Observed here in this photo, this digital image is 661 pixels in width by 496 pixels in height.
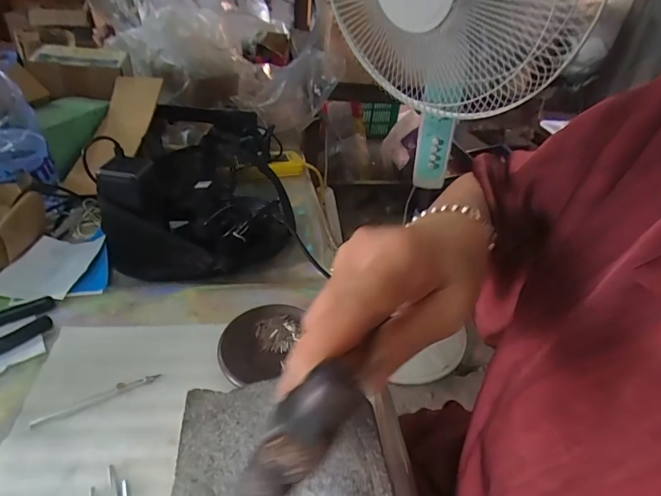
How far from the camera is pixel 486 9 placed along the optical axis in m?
0.538

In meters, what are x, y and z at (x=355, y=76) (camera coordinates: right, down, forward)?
(0.057, -0.381, 0.932)

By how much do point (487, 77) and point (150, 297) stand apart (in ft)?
1.899

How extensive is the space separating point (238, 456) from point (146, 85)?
66.3cm

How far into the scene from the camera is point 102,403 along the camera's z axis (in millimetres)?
385

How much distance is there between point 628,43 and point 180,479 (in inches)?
40.84

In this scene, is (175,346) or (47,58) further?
(47,58)

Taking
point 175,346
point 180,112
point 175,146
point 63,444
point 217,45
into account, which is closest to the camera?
point 63,444

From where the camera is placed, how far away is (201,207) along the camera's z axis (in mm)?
603

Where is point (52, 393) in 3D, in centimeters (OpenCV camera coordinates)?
(-25.6, 13.4, 38.7)

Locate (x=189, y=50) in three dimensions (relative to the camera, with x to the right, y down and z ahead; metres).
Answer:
(-0.286, -0.400, 0.850)

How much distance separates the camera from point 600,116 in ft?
0.883

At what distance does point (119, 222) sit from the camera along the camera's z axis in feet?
1.744

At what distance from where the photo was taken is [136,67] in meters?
0.963

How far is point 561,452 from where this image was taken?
0.716 feet

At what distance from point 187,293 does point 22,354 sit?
0.170 m

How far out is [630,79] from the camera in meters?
0.794

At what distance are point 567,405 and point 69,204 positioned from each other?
70.0 centimetres

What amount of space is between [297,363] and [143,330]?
35.8cm

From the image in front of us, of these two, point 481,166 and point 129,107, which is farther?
point 129,107

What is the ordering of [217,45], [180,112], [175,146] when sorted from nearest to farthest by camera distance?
[175,146] → [180,112] → [217,45]

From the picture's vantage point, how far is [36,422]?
366mm

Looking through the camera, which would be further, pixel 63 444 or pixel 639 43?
pixel 639 43
